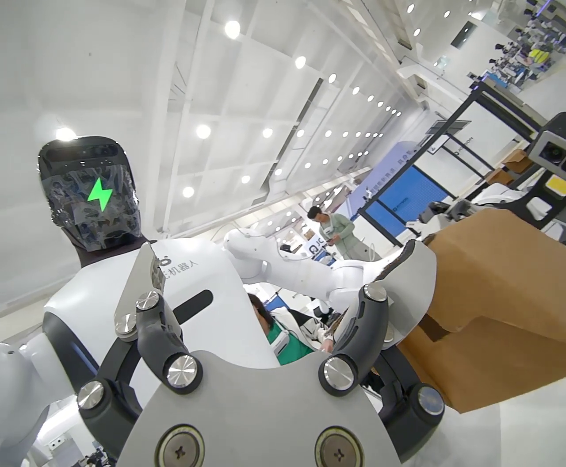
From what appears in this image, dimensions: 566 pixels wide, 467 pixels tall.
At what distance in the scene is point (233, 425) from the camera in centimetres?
4.9

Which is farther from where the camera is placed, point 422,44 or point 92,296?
point 422,44

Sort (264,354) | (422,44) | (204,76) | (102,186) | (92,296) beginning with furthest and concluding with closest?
(422,44) > (204,76) > (102,186) > (264,354) > (92,296)

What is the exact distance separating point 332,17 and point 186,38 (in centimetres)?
252.7

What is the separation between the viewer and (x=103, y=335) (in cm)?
24.8

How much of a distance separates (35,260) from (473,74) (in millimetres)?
8805

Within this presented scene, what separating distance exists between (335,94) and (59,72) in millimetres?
4697

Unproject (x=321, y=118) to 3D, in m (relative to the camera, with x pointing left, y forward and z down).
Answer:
(-1.301, 4.891, -2.706)

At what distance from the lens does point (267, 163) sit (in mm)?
4981

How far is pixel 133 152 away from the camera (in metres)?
3.12

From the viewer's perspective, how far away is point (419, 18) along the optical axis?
12.586 ft

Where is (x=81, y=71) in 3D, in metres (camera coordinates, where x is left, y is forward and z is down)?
(1.988, 2.169, -1.764)

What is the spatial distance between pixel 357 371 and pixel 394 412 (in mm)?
23

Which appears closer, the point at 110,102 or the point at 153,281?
the point at 153,281

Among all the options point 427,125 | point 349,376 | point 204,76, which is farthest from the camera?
point 427,125

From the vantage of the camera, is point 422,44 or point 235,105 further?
point 422,44

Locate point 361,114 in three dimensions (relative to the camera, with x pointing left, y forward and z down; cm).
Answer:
(-269.2, 569.1, -330.3)

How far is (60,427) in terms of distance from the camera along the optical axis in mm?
2828

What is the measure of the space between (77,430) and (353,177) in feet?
26.07

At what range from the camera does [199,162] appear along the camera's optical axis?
12.770 ft

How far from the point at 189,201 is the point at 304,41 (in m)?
3.59

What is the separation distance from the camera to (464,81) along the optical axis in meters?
3.82

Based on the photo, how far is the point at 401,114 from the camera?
6076 millimetres
